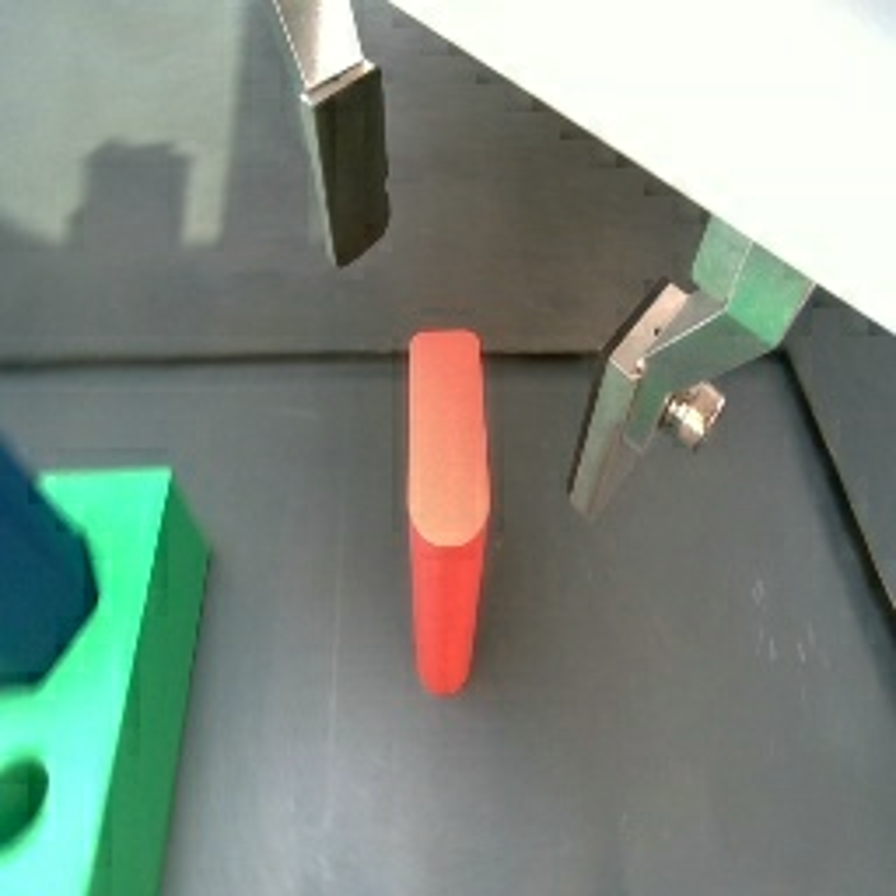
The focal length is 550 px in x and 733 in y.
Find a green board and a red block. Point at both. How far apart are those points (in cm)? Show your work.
Green board: pixel (89, 754), depth: about 17.5 cm
Red block: pixel (449, 498), depth: about 15.9 cm
Gap in the image plane: about 13.2 cm
Depth gap = 17.5 - 15.9 = 1.6 cm
Straight-line distance = sqrt(gap in the image plane^2 + depth gap^2) = sqrt(13.2^2 + 1.6^2) = 13.3 cm
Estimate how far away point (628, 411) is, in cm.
10.7
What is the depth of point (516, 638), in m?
0.244
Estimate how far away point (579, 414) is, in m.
0.301
